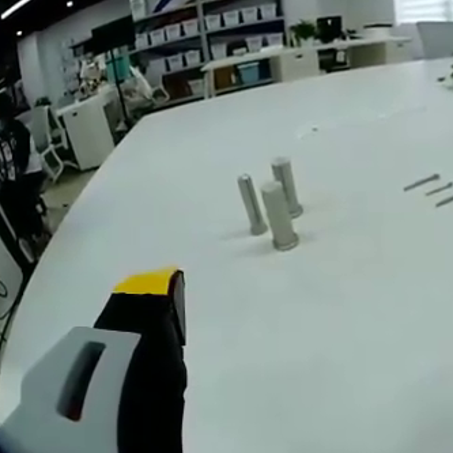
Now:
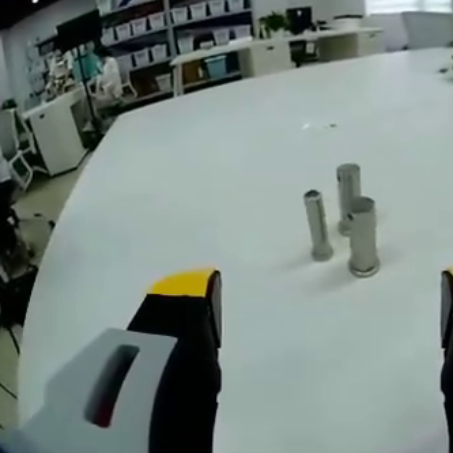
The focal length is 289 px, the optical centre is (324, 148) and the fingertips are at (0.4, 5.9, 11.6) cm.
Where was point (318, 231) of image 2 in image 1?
[253, 212]
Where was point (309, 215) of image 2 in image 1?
[244, 198]
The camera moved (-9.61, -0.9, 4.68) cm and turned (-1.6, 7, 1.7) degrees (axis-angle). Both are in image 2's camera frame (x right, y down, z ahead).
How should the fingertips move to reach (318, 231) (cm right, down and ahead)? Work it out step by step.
Same point in image 1: (253, 212)
Lens distortion: small
Corrected for the turn = (253, 212) rotated by (1.6, -7, -1.7) degrees = (217, 209)
Disparity in x = 217 − 318 = -101 px
Pixels from centre = 217 − 324 = -107 px
Depth = (focal length × move right − pixels from centre × move ahead) ÷ disparity = (289 × (-9.61) − (-107) × 4.68) ÷ (-101) = (-2777.29 − (-500.76)) ÷ (-101) = -2276.53 ÷ (-101) = 22.5 cm
Right of the camera ≈ -0.5 cm
Down from the camera ≈ 6.8 cm
From the fingertips = (right, down, depth) − fingertips = (-0.5, 6.8, 22.5) − (0.4, 5.9, 11.6) = (-0.9, 0.9, 10.9) cm
Is that point where the fingertips would close? no
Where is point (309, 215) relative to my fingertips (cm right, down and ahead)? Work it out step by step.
Same point in image 1: (244, 198)
Lens distortion: small
Corrected for the turn = (244, 198) rotated by (1.6, -7, -1.7) degrees = (206, 195)
Disparity in x = 206 − 309 = -103 px
Pixels from centre = 206 − 324 = -118 px
Depth = (focal length × move right − pixels from centre × move ahead) ÷ disparity = (289 × (-9.61) − (-118) × 4.68) ÷ (-103) = (-2777.29 − (-552.24)) ÷ (-103) = -2225.05 ÷ (-103) = 21.6 cm
Right of the camera ≈ -1.2 cm
Down from the camera ≈ 5.2 cm
From the fingertips = (right, down, depth) − fingertips = (-1.2, 5.2, 21.6) − (0.4, 5.9, 11.6) = (-1.6, -0.7, 10.0) cm
Is that point where the fingertips would close? no
